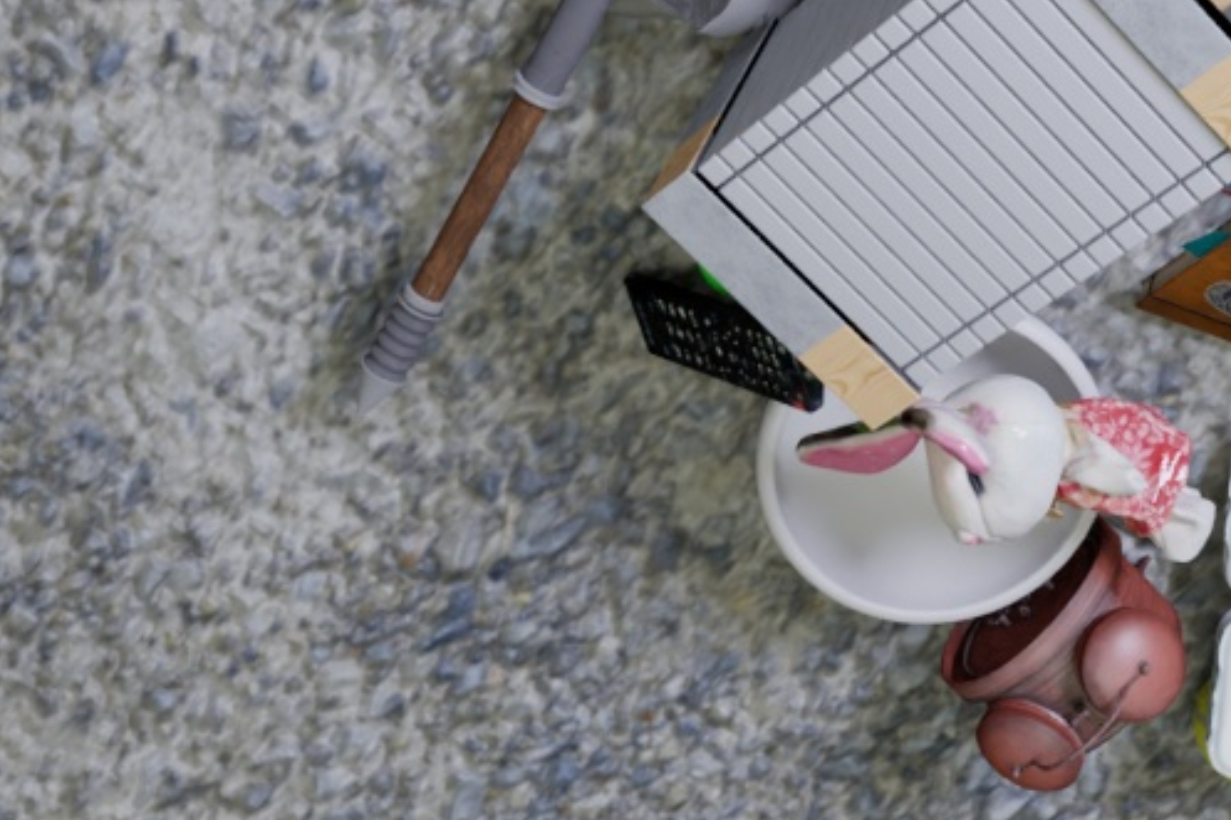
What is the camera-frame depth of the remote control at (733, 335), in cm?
111.9
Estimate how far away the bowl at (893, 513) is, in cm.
115.1
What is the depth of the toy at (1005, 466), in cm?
107.0
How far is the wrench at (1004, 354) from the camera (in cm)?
119.7
